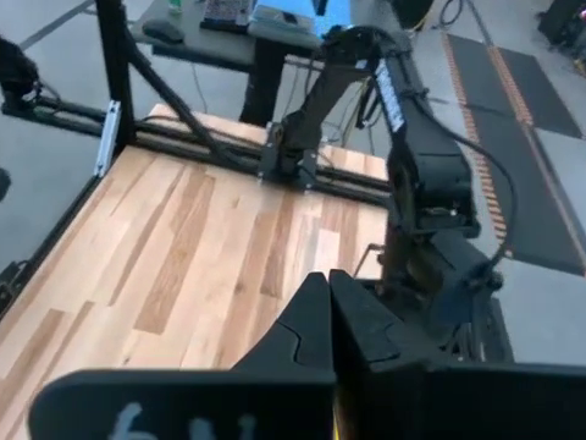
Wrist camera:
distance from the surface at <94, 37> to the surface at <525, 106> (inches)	144.0
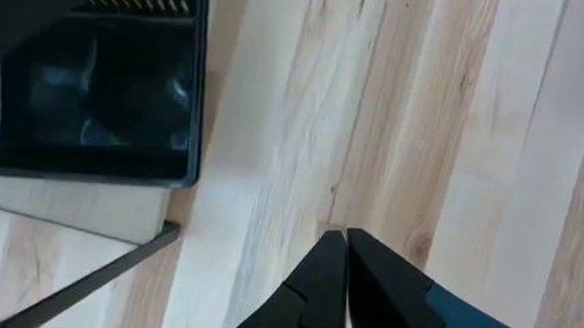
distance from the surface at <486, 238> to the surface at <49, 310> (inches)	10.7
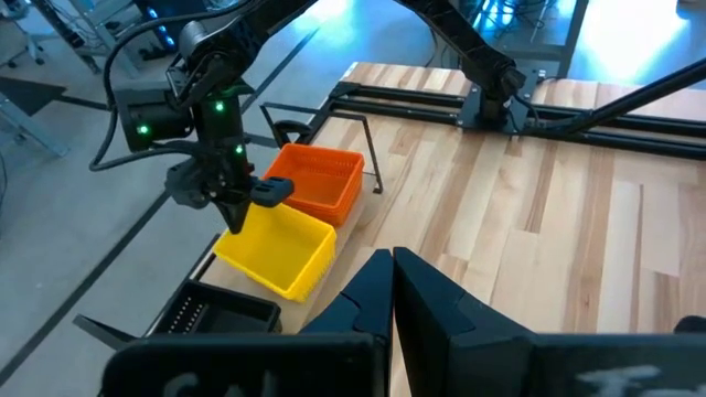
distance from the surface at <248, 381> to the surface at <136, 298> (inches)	80.4
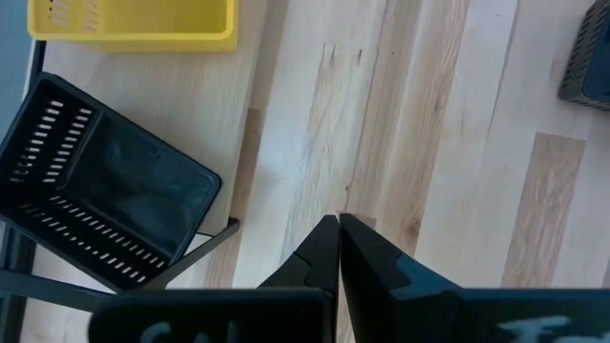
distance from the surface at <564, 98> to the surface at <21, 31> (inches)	21.8
